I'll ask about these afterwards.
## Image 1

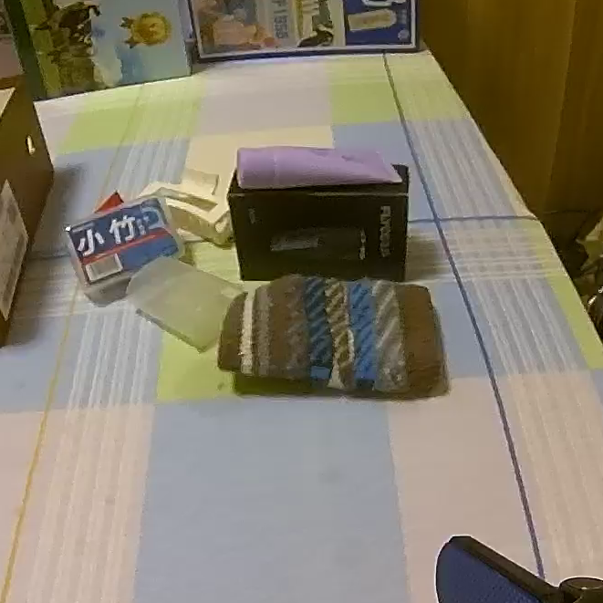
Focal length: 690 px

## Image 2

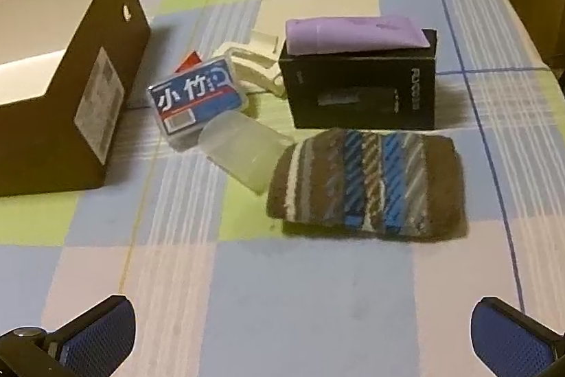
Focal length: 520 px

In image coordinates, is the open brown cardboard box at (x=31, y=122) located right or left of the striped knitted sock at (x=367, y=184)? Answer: left
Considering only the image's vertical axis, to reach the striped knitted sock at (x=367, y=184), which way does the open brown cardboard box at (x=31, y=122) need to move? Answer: down
